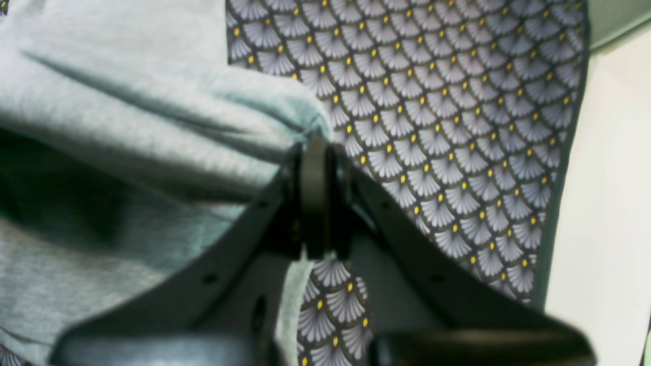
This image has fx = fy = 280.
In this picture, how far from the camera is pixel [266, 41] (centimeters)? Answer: 23.5 centimeters
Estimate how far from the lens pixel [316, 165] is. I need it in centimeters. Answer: 9.5 centimeters
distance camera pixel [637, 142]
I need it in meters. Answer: 0.330 meters
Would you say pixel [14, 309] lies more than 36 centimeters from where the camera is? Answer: no
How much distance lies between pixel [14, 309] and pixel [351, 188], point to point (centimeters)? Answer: 20.4 centimeters
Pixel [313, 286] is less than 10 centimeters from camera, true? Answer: no
